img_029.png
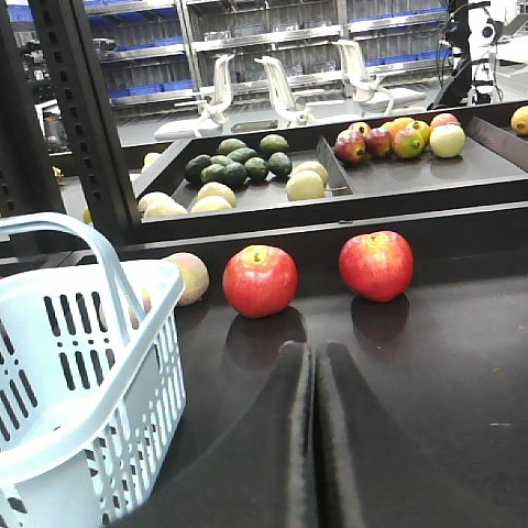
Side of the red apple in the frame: right.
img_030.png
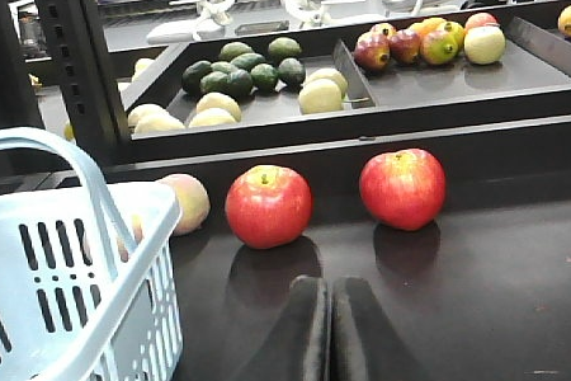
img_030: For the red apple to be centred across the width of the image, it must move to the left.
